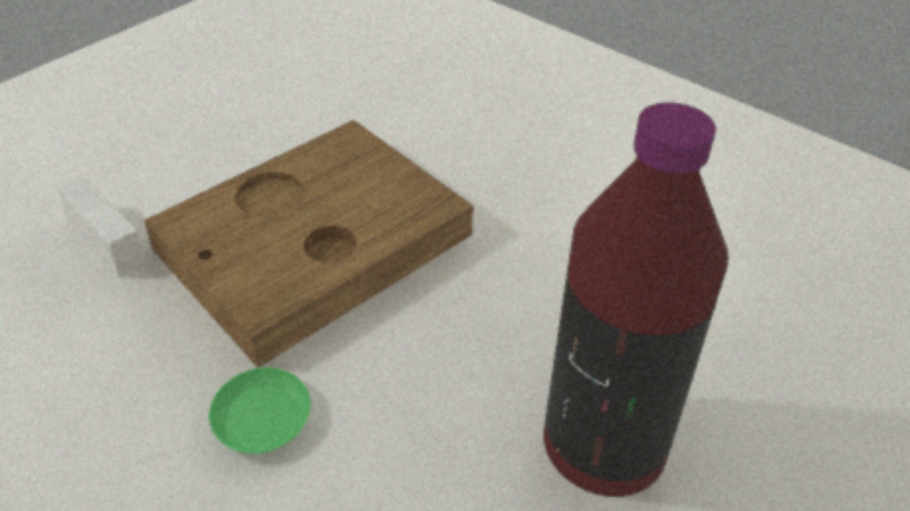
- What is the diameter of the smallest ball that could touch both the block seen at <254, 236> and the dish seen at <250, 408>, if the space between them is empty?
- 0.8 cm
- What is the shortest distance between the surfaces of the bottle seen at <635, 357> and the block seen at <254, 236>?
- 13.4 cm
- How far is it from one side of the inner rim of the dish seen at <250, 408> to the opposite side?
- 5.4 cm
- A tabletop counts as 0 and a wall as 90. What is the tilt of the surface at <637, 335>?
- 90°
